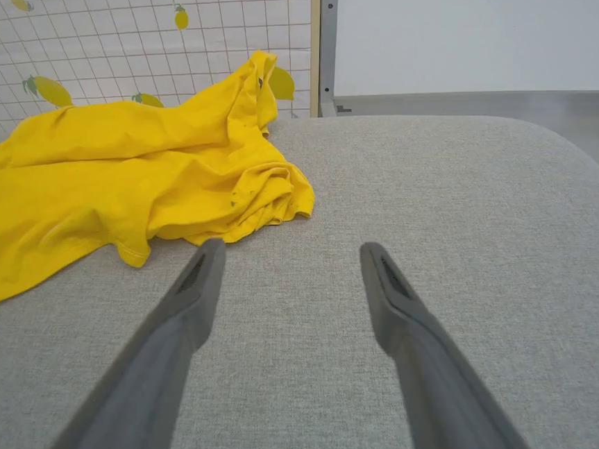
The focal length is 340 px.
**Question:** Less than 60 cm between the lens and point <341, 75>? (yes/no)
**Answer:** no

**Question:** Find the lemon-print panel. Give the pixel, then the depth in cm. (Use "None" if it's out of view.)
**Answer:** <78, 31>, 75 cm

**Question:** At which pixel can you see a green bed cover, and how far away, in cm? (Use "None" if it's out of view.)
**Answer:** None

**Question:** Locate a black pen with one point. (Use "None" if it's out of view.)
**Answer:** None

